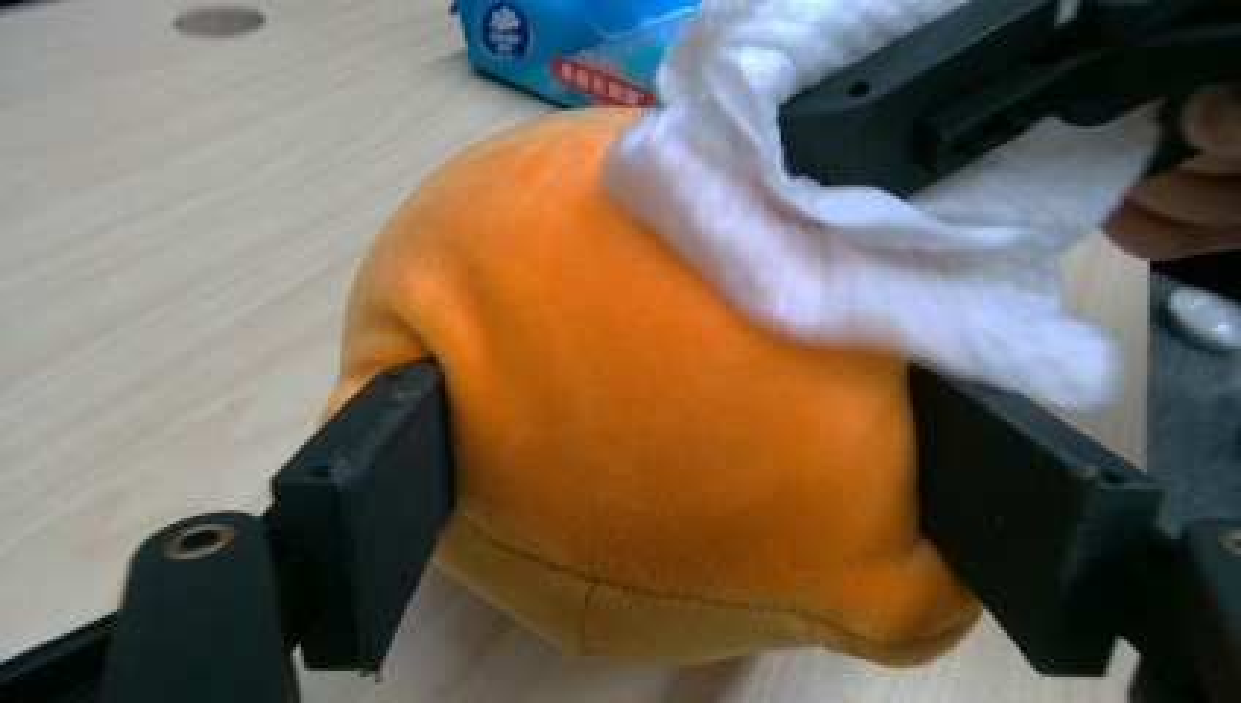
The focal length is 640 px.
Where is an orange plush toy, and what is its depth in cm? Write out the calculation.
Location: (683, 528)
Edges: (398, 211), (893, 664)
Size in pixels = √((893 - 398)² + (664 - 211)²) = 671 px
Real size ≈ 9.7 cm
Depth = focal length × real size / size in pixels = 640 × 9.7 / 671 = 9.3 cm
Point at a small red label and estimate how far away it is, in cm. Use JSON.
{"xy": [580, 77], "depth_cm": 32.3}
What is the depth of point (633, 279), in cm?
8.0
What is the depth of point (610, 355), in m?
0.080
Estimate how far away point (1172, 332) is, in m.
1.277
